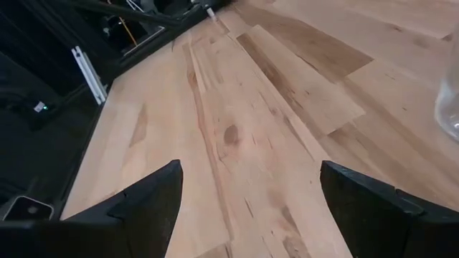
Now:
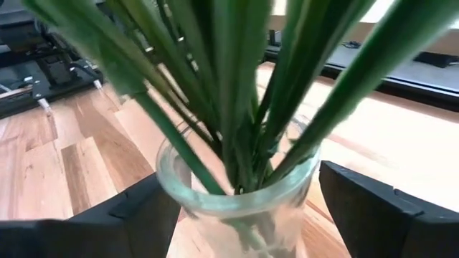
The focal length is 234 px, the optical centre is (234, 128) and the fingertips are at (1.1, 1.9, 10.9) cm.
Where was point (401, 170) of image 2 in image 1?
out of view
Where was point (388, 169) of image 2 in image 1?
out of view
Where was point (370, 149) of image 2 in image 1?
out of view
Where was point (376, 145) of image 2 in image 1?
out of view
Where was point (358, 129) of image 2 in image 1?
out of view
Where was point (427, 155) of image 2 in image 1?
out of view
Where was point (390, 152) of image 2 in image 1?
out of view
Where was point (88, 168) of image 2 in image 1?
[263, 44]
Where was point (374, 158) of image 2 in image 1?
out of view
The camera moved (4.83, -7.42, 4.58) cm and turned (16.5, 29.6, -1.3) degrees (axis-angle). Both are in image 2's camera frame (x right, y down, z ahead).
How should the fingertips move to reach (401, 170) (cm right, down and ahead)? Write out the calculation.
In image 1: out of view, so can't triangulate
Depth ≈ 22.3 cm
Right of the camera ≈ 16.2 cm
Down from the camera ≈ 4.0 cm
From the fingertips = (right, down, depth) - fingertips = (16.2, 4.0, 22.3) - (1.1, 1.9, 10.9) = (15.1, 2.1, 11.4) cm
Would closing now pinch that exact spot? no
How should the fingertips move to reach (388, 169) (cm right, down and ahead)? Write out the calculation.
In image 1: out of view, so can't triangulate
Depth ≈ 22.6 cm
Right of the camera ≈ 15.1 cm
Down from the camera ≈ 4.0 cm
From the fingertips = (right, down, depth) - fingertips = (15.1, 4.0, 22.6) - (1.1, 1.9, 10.9) = (14.0, 2.1, 11.7) cm
Would closing now pinch that exact spot? no
